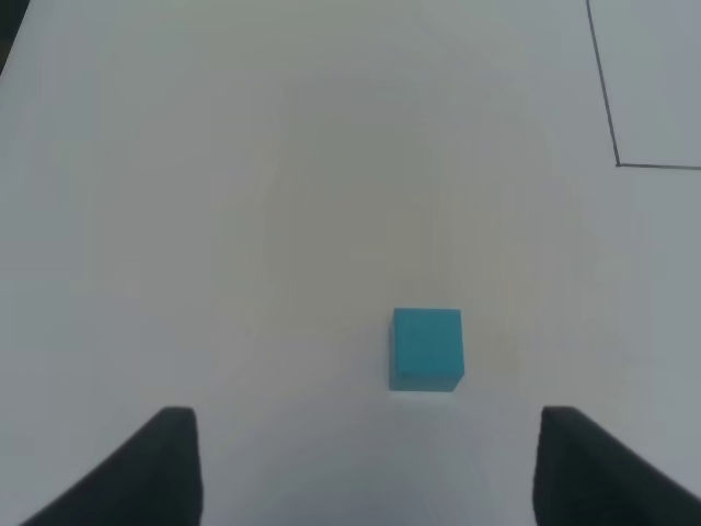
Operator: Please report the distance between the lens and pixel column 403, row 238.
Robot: 17.6 inches
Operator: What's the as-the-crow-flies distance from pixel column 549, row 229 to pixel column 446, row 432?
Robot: 6.3 inches
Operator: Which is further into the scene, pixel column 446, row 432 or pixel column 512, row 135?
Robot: Pixel column 512, row 135
